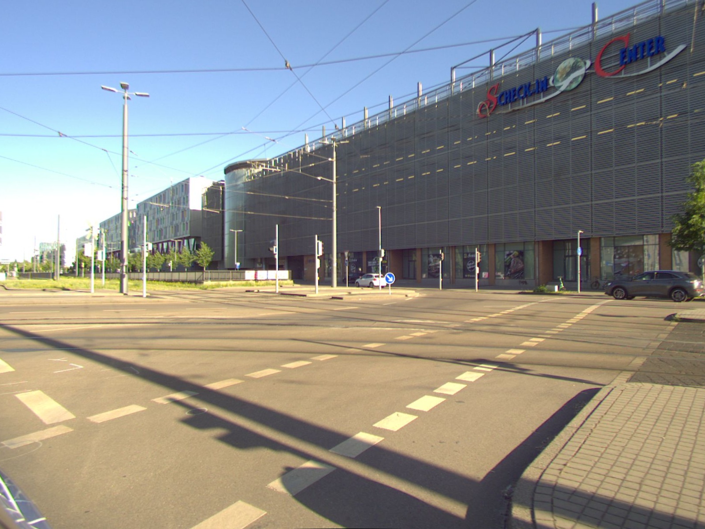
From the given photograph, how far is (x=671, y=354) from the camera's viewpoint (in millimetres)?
7701

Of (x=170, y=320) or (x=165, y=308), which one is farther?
(x=165, y=308)

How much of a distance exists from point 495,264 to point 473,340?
40.5 meters

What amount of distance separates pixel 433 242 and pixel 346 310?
38.4m

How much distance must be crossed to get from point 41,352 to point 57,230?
212 ft

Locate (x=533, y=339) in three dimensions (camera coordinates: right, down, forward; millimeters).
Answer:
(3849, 1547, 9354)

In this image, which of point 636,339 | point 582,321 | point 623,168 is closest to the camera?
point 636,339

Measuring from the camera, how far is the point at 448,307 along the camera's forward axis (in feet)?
60.3

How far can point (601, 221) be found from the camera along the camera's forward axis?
1542 inches

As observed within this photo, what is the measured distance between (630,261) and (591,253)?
126 inches

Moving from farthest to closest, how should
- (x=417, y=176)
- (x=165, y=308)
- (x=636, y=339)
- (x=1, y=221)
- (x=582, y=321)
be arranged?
(x=417, y=176) > (x=1, y=221) > (x=165, y=308) > (x=582, y=321) > (x=636, y=339)

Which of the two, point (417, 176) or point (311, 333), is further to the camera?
point (417, 176)

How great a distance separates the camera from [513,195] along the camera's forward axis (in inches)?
1810

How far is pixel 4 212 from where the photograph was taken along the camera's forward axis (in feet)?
90.4

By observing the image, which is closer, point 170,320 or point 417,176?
point 170,320

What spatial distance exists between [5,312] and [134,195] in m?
11.3

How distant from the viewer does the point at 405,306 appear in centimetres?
1893

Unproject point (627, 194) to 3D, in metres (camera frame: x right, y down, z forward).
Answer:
(23.19, -5.76, 37.22)

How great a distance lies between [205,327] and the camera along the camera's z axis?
11.5 m

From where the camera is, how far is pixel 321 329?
11.1 metres

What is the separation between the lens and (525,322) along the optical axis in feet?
41.2

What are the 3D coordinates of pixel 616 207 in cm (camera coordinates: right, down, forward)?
(2271, -474, 3796)

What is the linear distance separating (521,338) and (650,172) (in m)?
35.0
